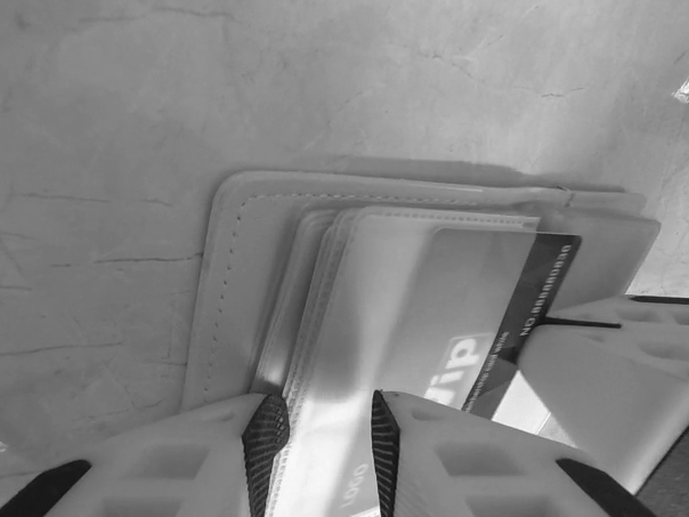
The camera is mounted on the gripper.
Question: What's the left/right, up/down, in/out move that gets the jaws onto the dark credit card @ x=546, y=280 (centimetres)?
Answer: About 6.0 centimeters right, 1.2 centimeters up and 3.4 centimeters forward.

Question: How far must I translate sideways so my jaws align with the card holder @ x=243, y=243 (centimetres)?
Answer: Just about 1.3 centimeters left.

